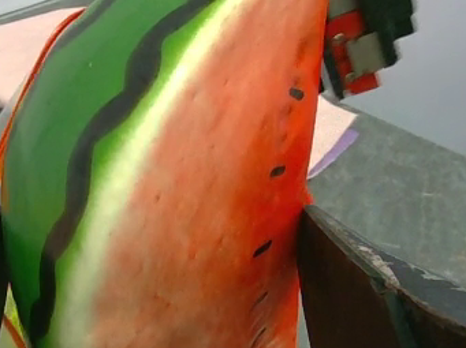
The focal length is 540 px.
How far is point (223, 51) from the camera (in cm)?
8.8
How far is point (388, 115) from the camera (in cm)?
68.0
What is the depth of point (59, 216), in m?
0.088
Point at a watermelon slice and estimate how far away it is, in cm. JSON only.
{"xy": [156, 197], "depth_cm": 8.7}
